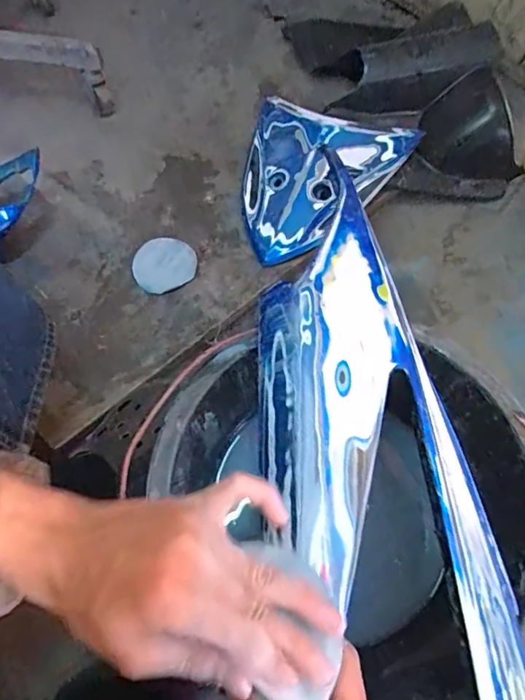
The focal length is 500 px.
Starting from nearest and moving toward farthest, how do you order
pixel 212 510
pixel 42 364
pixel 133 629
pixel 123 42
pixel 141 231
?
pixel 133 629 < pixel 212 510 < pixel 42 364 < pixel 141 231 < pixel 123 42

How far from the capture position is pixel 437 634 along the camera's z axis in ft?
1.541

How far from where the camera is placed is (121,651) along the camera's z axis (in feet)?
0.822

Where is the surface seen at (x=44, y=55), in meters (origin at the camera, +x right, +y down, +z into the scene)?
(-0.356, -0.479, 0.822)

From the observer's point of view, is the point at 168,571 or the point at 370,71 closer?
the point at 168,571

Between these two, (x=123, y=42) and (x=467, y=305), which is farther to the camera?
(x=123, y=42)

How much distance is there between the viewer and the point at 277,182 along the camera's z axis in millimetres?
793

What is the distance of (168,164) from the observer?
33.24 inches

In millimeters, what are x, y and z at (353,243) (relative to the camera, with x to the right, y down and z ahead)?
(78, -91, 432)

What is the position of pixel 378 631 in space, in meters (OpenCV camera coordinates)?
(0.113, 0.273, 0.488)

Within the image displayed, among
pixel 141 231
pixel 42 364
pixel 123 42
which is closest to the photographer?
pixel 42 364

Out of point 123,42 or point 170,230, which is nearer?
point 170,230

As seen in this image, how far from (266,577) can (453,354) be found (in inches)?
10.86

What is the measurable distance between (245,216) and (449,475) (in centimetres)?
55.2

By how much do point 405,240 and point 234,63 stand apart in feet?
1.699

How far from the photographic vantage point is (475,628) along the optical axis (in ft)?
0.949

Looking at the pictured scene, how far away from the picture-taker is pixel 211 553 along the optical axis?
0.273 m

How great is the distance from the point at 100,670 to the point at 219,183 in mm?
685

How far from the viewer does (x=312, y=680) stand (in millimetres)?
260

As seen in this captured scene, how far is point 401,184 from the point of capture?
2.694 ft

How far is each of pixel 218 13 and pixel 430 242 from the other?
67.6 cm

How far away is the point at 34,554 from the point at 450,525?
246 millimetres

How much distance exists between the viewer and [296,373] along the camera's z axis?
0.362 metres
